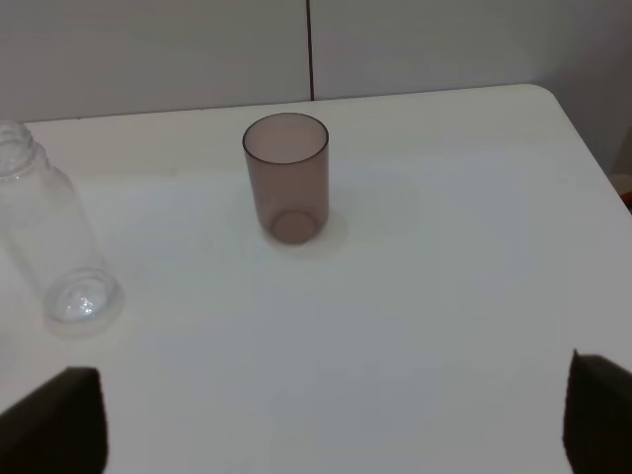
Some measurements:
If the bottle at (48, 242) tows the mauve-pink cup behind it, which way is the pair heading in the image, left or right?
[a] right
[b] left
b
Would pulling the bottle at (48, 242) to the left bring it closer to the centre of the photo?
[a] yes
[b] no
b
